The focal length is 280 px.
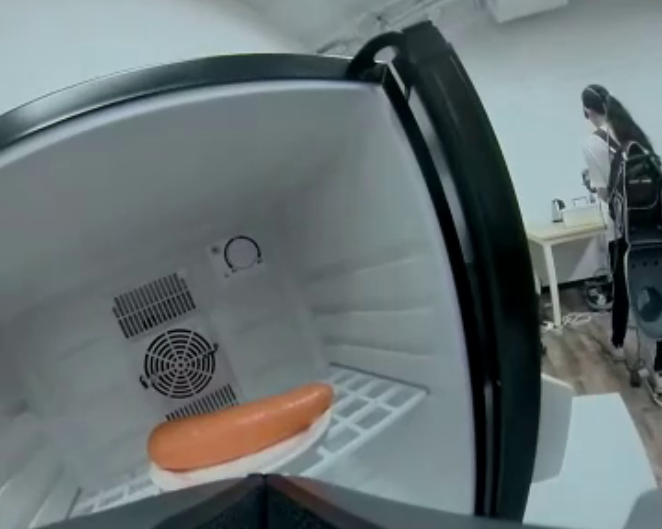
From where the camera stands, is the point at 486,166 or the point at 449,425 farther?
the point at 449,425

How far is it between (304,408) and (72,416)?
0.264m

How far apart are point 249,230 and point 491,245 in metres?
0.260

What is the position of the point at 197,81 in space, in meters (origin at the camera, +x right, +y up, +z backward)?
(-0.060, 0.095, -0.123)

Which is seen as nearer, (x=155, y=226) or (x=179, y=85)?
(x=179, y=85)

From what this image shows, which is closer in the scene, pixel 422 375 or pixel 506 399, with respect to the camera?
pixel 506 399

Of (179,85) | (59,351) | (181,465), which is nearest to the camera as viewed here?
(179,85)

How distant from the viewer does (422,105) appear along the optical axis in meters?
0.191

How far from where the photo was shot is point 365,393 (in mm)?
253

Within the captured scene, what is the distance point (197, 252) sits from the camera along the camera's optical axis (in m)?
0.304

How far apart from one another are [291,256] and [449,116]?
22.3 cm

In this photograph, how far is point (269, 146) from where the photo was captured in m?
0.200

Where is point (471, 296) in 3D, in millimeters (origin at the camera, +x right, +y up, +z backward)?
(103, -20, -202)

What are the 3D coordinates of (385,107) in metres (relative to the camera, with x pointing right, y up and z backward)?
(0.041, 0.110, -0.196)

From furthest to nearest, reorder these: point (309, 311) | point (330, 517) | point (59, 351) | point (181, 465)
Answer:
point (309, 311) > point (59, 351) > point (181, 465) > point (330, 517)

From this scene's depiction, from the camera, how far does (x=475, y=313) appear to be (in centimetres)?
20.2

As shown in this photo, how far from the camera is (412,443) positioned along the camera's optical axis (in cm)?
26.3

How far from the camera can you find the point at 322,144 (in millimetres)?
227

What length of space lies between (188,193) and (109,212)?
0.206ft

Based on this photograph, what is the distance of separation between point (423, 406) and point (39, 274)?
14.54 inches

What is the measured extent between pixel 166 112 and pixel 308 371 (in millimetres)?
322

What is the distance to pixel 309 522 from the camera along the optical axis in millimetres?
61

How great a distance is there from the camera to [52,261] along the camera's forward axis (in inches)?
6.12
